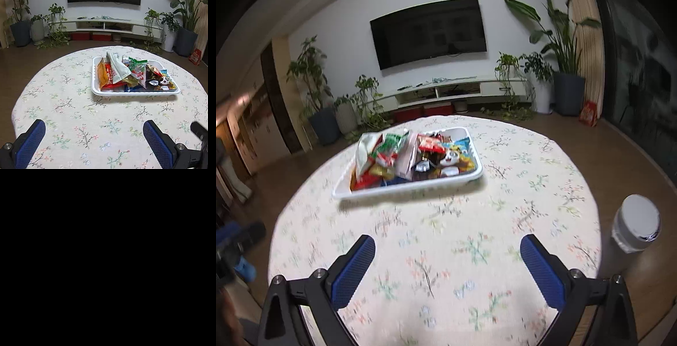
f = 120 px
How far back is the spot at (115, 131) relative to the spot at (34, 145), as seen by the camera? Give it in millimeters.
167 mm.
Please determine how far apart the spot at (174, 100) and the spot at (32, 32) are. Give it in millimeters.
2486 mm.
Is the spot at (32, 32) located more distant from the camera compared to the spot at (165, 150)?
Yes.
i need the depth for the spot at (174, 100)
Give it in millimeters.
308 mm.
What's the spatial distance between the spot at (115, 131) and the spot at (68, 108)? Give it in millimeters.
125 mm.
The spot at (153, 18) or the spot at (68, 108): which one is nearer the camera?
The spot at (68, 108).
